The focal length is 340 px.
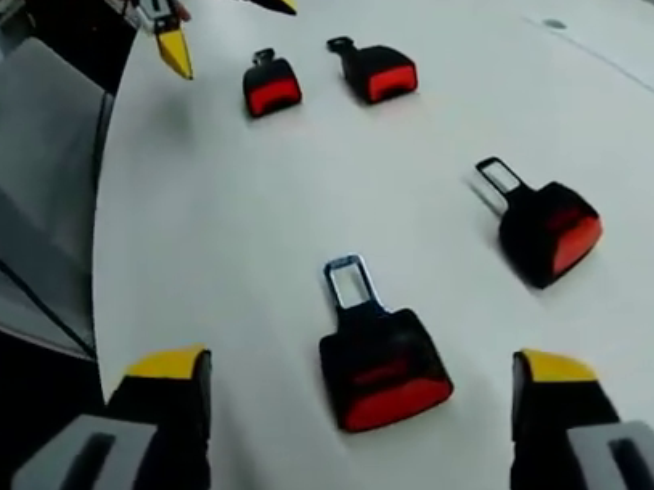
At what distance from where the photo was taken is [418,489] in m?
0.12

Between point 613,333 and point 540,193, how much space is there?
9.0cm

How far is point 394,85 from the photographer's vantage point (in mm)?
253

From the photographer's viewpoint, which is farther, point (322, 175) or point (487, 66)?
point (487, 66)

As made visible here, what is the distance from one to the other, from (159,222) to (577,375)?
0.26 m

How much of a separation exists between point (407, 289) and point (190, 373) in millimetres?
120

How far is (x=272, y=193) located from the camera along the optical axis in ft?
0.76

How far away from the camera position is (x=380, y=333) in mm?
138

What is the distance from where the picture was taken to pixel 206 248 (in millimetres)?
216

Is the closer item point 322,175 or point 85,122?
point 322,175

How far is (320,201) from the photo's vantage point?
219 mm

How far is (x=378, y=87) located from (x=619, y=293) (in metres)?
0.23

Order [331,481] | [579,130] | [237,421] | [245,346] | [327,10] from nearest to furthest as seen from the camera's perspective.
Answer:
1. [331,481]
2. [237,421]
3. [245,346]
4. [579,130]
5. [327,10]

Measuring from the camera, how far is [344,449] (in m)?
0.14

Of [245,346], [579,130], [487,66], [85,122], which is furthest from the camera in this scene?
[85,122]

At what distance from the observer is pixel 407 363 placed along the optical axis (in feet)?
0.41

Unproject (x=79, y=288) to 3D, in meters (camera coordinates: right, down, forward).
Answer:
(-0.223, 0.046, 0.245)

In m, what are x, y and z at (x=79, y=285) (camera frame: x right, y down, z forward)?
(-0.225, 0.043, 0.248)

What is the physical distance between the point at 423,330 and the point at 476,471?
7.4 cm

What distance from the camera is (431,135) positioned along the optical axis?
0.23 meters

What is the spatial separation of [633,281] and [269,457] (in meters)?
0.22

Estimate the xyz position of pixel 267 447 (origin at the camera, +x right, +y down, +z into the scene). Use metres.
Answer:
(-0.030, 0.099, 0.142)

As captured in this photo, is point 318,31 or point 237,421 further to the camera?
point 318,31
